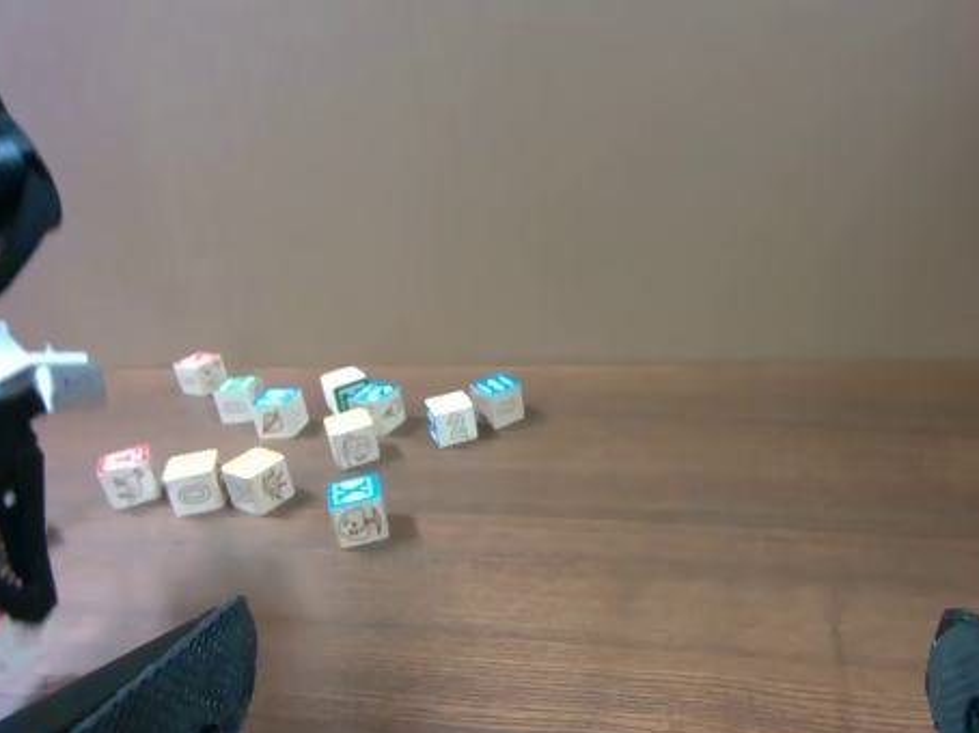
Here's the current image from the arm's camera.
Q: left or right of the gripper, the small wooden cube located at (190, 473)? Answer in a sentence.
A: With the gripper as reference, the small wooden cube located at (190, 473) sits to the left.
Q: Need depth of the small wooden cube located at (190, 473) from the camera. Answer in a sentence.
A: Seen from the camera, the small wooden cube located at (190, 473) lies at a depth of 44.8 centimeters.
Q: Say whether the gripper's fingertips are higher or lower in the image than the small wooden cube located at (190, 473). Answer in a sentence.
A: The gripper's fingertips are lower in the image.
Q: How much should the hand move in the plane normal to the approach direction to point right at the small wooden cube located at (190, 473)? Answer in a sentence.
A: The alignment correction needed for the small wooden cube located at (190, 473) in the gripper's frame is 26.2 centimeters to the left and 16.6 centimeters down.
